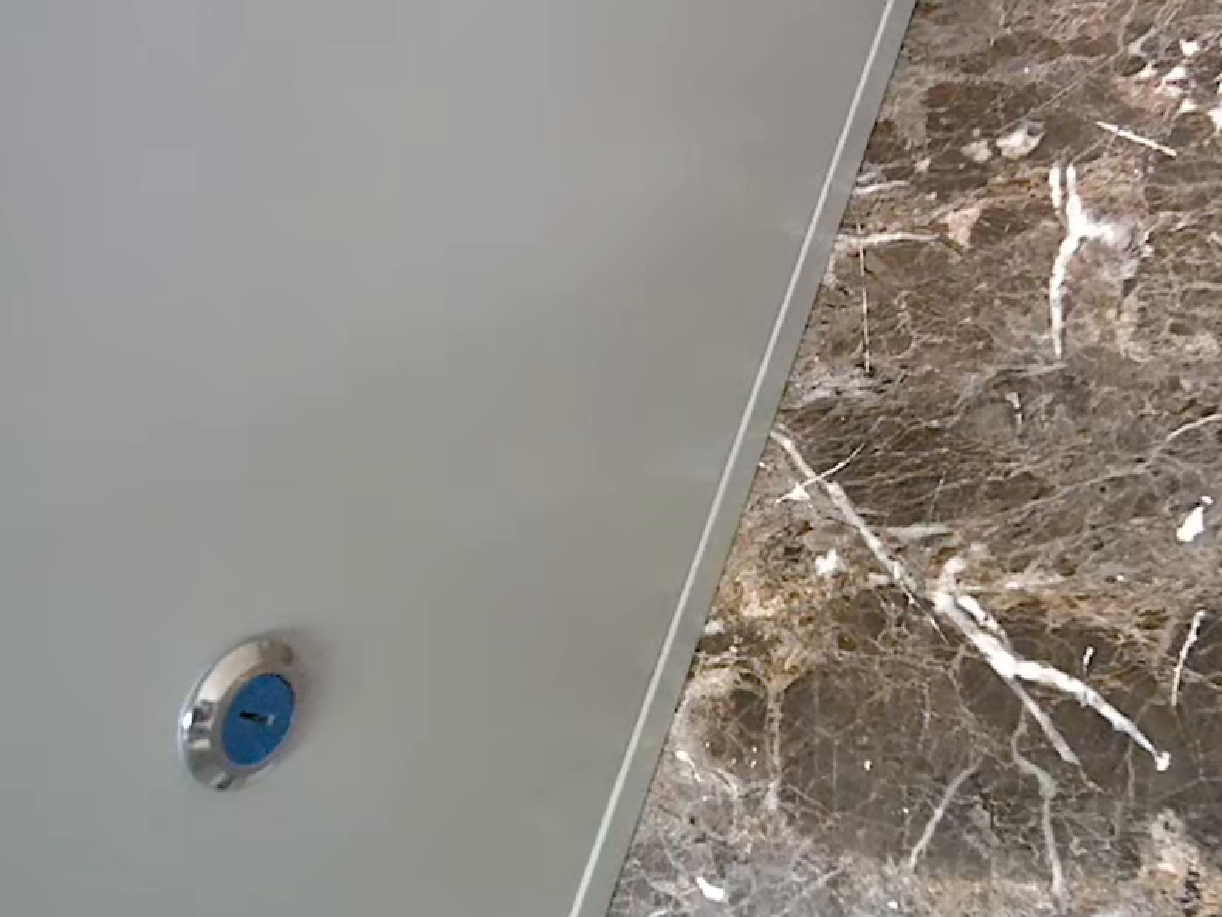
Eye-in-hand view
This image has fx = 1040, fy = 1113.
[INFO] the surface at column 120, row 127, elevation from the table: 0.238 m
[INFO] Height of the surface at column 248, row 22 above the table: 0.228 m
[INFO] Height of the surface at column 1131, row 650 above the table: 0.000 m
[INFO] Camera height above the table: 0.324 m
